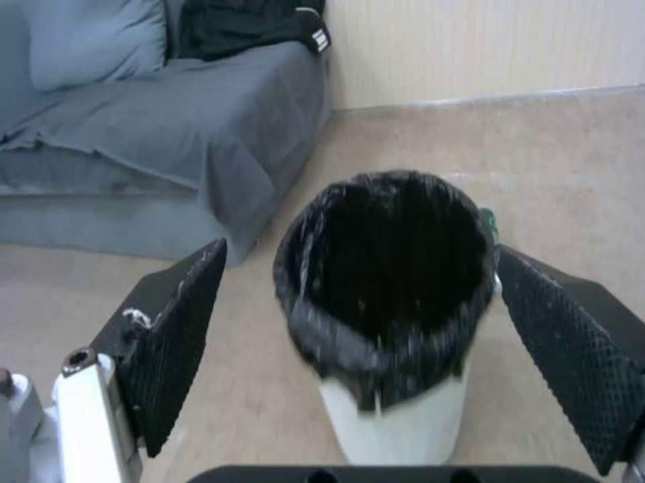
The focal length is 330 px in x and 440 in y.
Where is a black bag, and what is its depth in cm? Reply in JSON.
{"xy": [383, 267], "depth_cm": 50.4}
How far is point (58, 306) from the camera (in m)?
0.898
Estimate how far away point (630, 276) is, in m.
0.586
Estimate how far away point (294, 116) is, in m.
0.938
